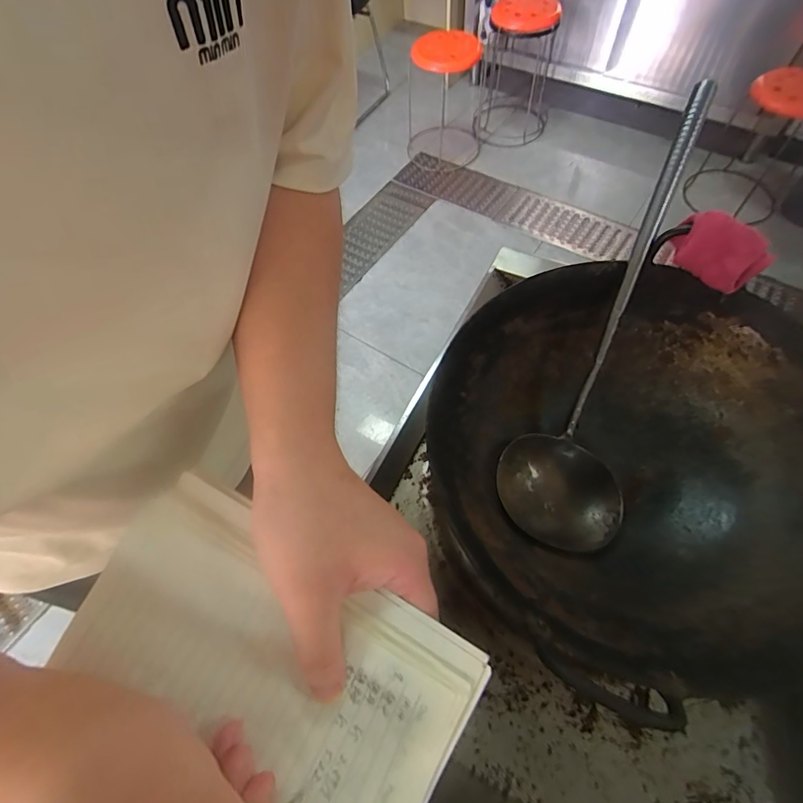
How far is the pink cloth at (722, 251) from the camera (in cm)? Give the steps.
Opposite edges: (681, 223), (766, 269)
Real size ~ 9.6 cm
Size in pixels = sqrt((766 - 681)**2 + (269 - 223)**2) = 97 px
Focal length ~ 430 px
Depth = focal length * real size / size in pixels = 430 * 9.6 / 97 = 42.6 cm
